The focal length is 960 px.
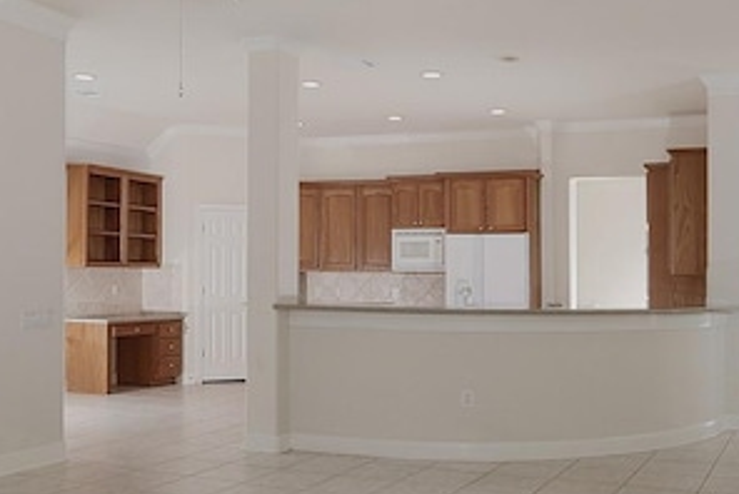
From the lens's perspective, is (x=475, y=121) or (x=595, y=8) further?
(x=475, y=121)

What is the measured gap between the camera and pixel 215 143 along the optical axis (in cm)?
1083

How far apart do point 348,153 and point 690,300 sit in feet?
13.5

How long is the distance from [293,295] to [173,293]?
4217mm

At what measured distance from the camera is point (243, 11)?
6.05m

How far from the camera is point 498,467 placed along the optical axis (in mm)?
6194

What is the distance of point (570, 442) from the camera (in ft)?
21.6

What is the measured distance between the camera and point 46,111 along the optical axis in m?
5.97

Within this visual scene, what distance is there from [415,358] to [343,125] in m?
4.41

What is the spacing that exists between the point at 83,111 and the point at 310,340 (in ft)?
13.7

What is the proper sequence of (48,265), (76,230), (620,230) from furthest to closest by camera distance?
1. (620,230)
2. (76,230)
3. (48,265)

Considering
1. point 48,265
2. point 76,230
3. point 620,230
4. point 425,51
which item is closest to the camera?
point 48,265

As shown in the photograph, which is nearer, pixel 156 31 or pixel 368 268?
pixel 156 31

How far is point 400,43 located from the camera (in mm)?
6900

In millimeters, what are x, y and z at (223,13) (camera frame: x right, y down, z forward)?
(-939, -1483, 6109)

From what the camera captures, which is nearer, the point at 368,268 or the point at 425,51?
the point at 425,51

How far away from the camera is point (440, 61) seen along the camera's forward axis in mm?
7468

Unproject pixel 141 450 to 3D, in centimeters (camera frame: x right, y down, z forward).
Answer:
(-161, 143, 655)

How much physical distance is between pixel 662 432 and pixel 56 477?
4.20 meters

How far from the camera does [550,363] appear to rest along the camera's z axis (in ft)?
21.6

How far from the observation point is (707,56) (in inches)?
290

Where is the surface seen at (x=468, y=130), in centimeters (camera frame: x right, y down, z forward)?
(105, -126, 1076)

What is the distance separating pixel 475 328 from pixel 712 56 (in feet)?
9.00
